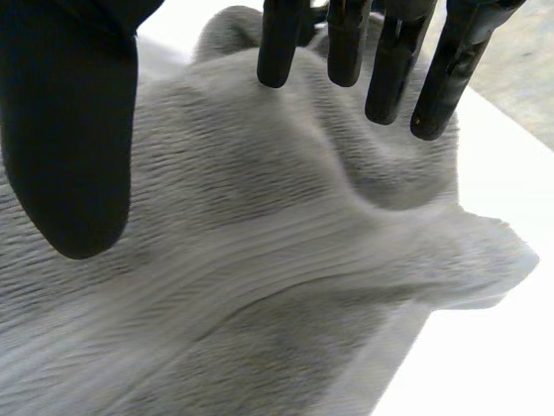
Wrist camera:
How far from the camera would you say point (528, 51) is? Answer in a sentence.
Point (528, 51) sits about 68.7 cm away.
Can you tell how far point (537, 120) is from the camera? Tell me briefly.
Roughly 68.3 cm from the viewpoint.
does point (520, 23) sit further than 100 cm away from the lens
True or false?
False
